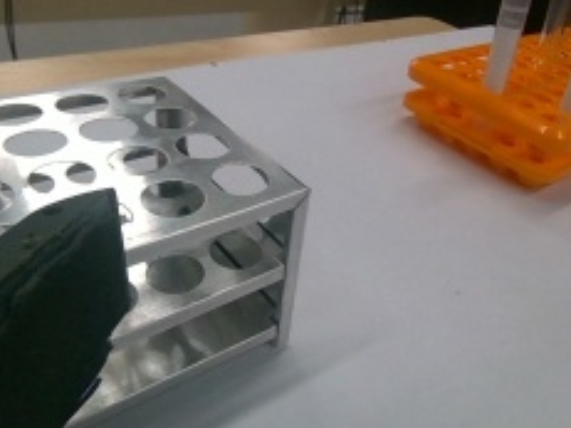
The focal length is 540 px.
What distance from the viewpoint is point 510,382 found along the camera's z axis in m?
0.212

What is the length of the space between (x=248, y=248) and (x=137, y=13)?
158.9 centimetres

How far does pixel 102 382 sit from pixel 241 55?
0.400 metres

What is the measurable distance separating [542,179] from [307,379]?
0.672ft

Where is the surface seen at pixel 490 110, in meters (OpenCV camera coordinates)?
(0.129, -0.065, 0.326)

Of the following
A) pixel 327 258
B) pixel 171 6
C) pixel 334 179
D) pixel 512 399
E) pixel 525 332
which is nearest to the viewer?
pixel 512 399

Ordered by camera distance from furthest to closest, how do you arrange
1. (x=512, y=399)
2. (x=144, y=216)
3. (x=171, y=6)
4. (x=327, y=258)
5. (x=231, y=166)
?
(x=171, y=6)
(x=327, y=258)
(x=512, y=399)
(x=231, y=166)
(x=144, y=216)

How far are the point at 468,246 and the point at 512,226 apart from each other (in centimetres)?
4.1

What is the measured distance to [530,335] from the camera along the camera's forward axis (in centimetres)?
23.4

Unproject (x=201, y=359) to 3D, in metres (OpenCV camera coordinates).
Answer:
(-0.029, 0.051, 0.193)

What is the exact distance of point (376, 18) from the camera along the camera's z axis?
1.531 meters

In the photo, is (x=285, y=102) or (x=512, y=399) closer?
(x=512, y=399)

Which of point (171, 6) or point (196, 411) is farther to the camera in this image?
point (171, 6)

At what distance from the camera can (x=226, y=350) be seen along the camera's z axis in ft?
0.646

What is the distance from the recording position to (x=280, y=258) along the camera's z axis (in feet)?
0.621

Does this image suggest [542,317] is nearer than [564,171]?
Yes

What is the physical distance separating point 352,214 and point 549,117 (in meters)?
0.144

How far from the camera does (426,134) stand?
383mm

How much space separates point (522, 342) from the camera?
0.755ft

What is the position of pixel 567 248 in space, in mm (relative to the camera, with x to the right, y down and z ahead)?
(159, 20, 290)

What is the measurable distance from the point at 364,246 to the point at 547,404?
11.0 centimetres

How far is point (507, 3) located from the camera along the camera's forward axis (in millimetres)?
304

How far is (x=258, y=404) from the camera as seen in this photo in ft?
0.639
